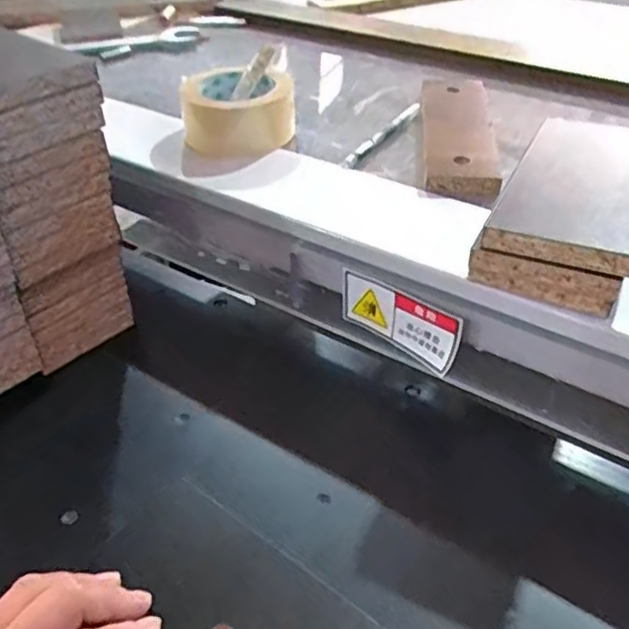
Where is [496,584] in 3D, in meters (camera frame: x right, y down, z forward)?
(0.109, 0.162, 0.392)

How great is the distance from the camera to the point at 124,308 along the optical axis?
22.95 inches

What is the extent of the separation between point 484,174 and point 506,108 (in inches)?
6.47

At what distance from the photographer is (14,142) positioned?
45.1 centimetres

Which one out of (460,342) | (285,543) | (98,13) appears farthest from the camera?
(98,13)

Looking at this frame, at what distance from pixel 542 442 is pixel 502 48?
26.66 inches

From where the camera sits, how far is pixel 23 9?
878 mm

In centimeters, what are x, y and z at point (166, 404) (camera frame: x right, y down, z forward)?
(-11.6, 7.1, 51.2)

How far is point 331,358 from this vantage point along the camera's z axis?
1.856 ft

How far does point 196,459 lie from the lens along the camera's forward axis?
45.9 cm

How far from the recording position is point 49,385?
0.541m

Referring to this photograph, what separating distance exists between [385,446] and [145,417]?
0.188 metres

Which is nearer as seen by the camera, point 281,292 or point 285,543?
point 285,543

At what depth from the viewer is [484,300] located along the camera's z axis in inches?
17.44

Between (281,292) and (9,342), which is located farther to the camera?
(281,292)

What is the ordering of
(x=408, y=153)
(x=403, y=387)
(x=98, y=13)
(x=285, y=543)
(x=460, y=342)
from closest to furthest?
(x=285, y=543) → (x=460, y=342) → (x=403, y=387) → (x=408, y=153) → (x=98, y=13)

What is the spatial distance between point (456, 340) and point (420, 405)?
0.270ft

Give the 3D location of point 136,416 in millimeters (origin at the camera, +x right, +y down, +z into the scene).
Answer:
(-138, 79, 506)

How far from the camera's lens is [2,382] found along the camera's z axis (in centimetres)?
50.6

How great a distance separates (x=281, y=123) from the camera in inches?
25.23

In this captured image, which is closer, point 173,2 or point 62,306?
point 62,306

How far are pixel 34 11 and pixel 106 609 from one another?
2.795 feet

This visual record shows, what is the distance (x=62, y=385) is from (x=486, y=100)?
497 millimetres
